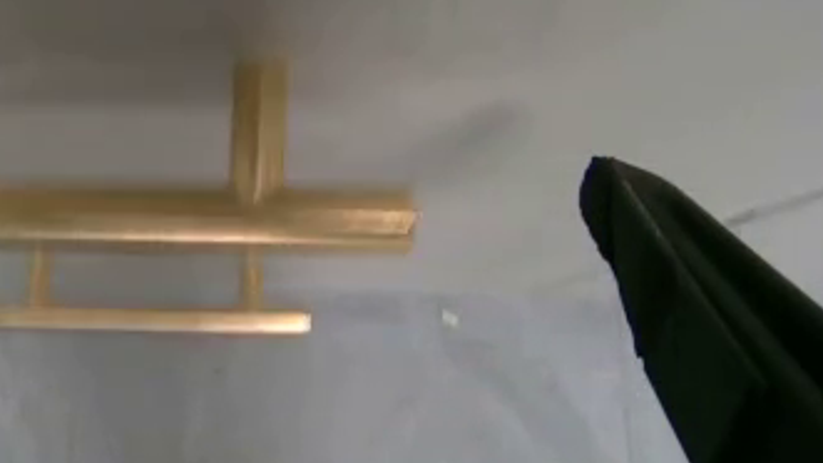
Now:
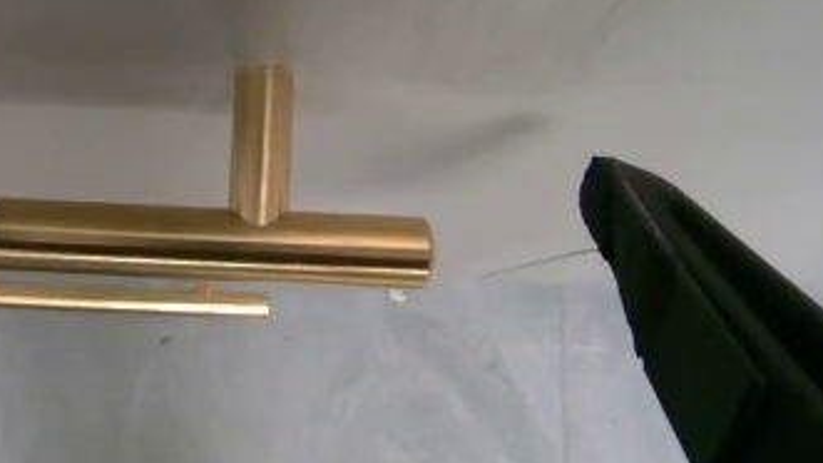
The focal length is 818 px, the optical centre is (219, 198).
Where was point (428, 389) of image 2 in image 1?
[485, 412]
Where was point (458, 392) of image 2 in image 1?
[515, 414]
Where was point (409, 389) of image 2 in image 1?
[464, 412]
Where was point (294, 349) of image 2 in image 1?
[347, 374]
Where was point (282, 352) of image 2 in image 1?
[335, 376]
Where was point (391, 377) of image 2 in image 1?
[446, 400]
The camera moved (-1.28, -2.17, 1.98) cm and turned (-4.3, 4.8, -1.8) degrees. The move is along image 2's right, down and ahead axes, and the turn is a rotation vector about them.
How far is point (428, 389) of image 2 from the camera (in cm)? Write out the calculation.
Same point in image 1: (485, 412)
Lens distortion: small
With the camera's turn undone = (485, 412) rotated by (4.3, -4.8, 1.8) degrees = (402, 350)
Shift in y = 350 - 389 = -39 px
Pixels from centre = 350 - 198 = 152 px
Depth = (focal length · move down - pixels from centre · move ahead) / shift = (818 · (-2.17) - 152 · 1.98) / (-39) = (-1775.06 - 300.96) / (-39) = -2076.02 / (-39) = 53.2 cm
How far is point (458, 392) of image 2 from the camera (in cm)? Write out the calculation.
Same point in image 1: (515, 414)
Lens distortion: small
With the camera's turn undone = (515, 414) rotated by (4.3, -4.8, 1.8) degrees = (430, 353)
Shift in y = 353 - 392 = -39 px
Pixels from centre = 353 - 198 = 155 px
Depth = (focal length · move down - pixels from centre · move ahead) / shift = (818 · (-2.17) - 155 · 1.98) / (-39) = (-1775.06 - 306.9) / (-39) = -2081.96 / (-39) = 53.4 cm
